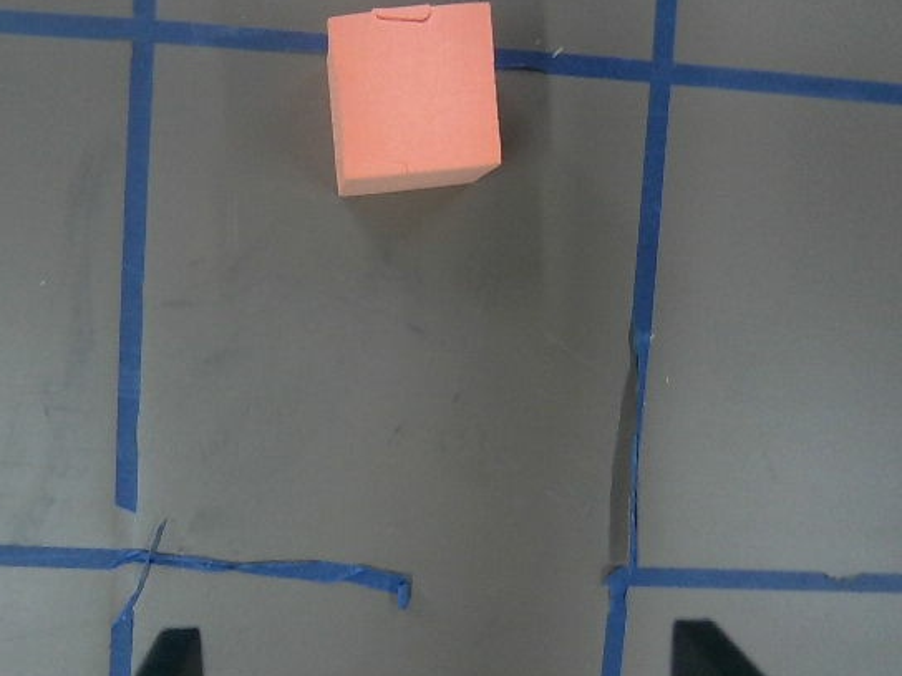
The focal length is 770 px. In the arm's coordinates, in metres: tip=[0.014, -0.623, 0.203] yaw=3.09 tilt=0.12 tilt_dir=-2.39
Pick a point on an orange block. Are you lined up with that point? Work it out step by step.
Orange block: at (410, 68)
Spot straight below the gripper: (369, 479)
Error right in the image ≈ 0.015 m
Error up in the image ≈ 0.169 m
Image right, in the arm's axes = (cos(yaw), sin(yaw)) = (cos(3.09), sin(3.09)) = (-0.999, 0.052)
Image up, in the arm's axes = (-sin(yaw), cos(yaw)) = (-0.052, -0.999)
Move = error right × image right + error up × image up = 0.015 × (-0.999, 0.052) + 0.169 × (-0.052, -0.999) = (-0.024, -0.168) m
New position = tip + move = (0.014, -0.623) + (-0.024, -0.168) = (-0.010, -0.791) m
Distance to move = √((-0.024)² + (-0.168)²) = 0.170 m
Lined up (within 0.02 m)? 0.170 ≥ 0.02, so no
